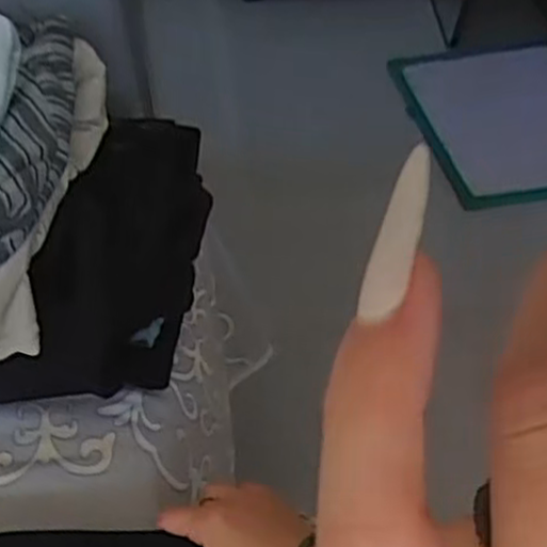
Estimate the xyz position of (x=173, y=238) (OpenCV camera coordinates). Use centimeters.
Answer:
(-8.5, -2.7, 71.4)

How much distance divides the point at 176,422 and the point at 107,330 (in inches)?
3.78

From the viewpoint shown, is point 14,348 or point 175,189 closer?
point 14,348

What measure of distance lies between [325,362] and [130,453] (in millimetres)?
716

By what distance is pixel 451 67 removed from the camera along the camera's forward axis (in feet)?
7.382

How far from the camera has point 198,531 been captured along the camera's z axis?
1.675ft

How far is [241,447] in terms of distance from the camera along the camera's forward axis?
1357mm

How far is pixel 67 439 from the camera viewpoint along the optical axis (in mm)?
628

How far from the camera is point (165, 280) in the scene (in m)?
0.700

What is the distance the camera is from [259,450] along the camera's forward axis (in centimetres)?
136.4

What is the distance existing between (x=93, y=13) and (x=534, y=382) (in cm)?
87.0

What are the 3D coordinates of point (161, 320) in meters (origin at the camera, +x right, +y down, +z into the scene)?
(-0.092, 0.040, 0.685)

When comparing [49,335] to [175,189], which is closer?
[49,335]

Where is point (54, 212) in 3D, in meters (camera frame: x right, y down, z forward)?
(-0.159, -0.042, 0.617)

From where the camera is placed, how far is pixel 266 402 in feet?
4.338

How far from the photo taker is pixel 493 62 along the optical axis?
2.386 m

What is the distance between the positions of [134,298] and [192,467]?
5.66 inches

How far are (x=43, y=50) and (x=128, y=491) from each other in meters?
0.321

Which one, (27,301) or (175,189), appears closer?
(27,301)

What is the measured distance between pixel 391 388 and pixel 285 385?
122.2 centimetres

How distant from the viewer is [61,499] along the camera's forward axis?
575mm
